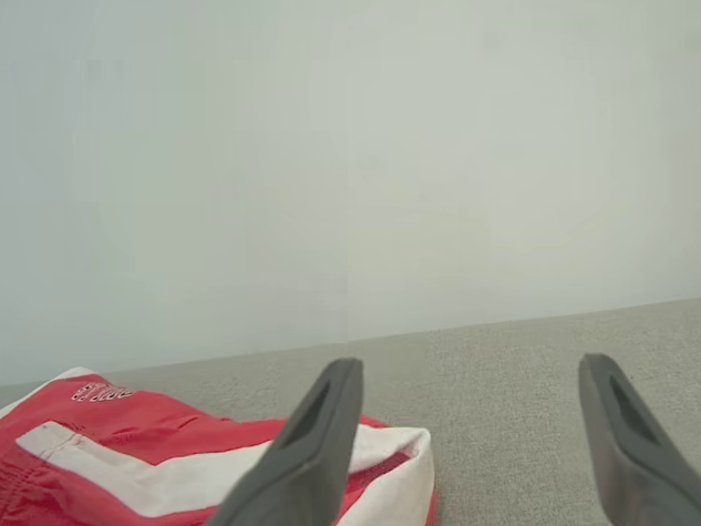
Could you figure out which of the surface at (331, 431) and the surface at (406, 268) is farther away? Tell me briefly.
That's the surface at (406, 268).
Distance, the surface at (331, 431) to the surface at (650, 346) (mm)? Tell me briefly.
Close to 336 mm.
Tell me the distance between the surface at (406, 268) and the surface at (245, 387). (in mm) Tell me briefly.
My estimate is 261 mm.
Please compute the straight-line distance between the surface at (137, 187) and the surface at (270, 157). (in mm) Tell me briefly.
About 147 mm, straight-line.
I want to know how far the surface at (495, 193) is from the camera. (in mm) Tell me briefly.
Looks like 582 mm.
